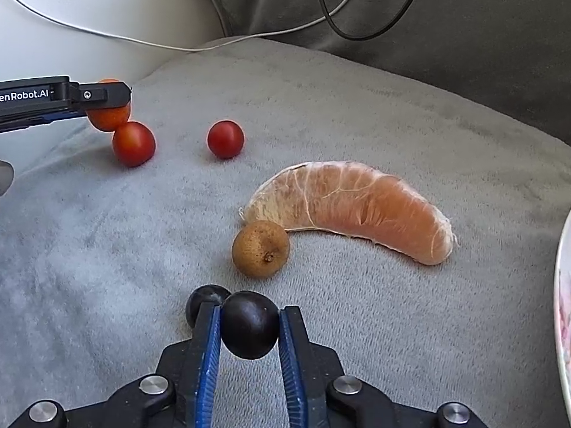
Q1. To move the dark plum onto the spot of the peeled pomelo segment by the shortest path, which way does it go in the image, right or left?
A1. Right.

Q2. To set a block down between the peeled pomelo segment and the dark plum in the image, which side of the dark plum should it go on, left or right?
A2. Right.

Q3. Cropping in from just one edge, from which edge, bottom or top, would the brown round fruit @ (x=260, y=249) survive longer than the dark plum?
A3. Bottom.

